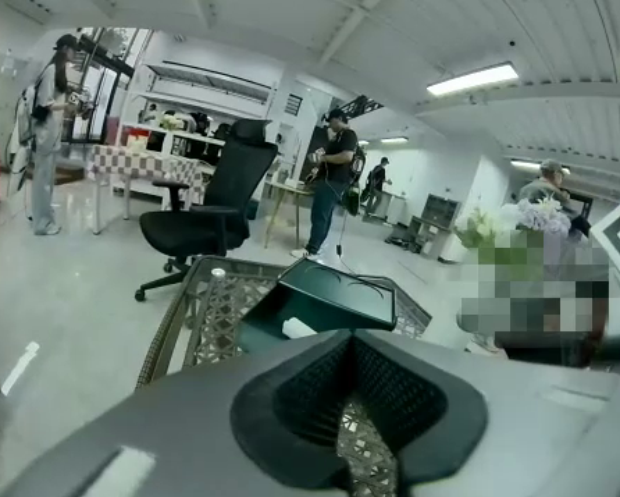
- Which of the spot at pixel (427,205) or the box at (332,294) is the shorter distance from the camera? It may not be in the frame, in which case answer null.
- The box at (332,294).
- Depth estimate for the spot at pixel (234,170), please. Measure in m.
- Around 1.29 metres.
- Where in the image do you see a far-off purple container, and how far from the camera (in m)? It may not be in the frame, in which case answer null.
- null
